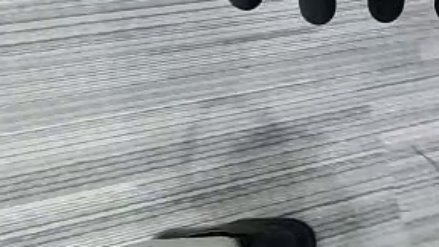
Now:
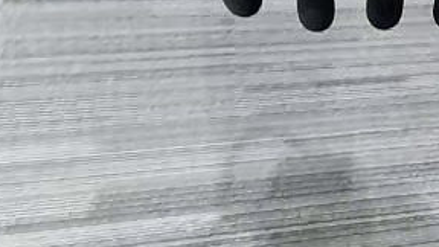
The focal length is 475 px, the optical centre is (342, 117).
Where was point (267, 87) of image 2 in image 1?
[171, 49]
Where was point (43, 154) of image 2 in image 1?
out of view
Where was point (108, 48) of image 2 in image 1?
out of view
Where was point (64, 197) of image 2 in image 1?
out of view
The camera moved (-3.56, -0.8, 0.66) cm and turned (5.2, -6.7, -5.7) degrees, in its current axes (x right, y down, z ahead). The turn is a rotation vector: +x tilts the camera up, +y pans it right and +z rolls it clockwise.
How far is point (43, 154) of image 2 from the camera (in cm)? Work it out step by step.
Match in image 1: out of view, so can't triangulate
Depth ~ 52.4 cm
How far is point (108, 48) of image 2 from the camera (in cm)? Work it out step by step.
Match in image 1: out of view, so can't triangulate
Depth ~ 56.2 cm
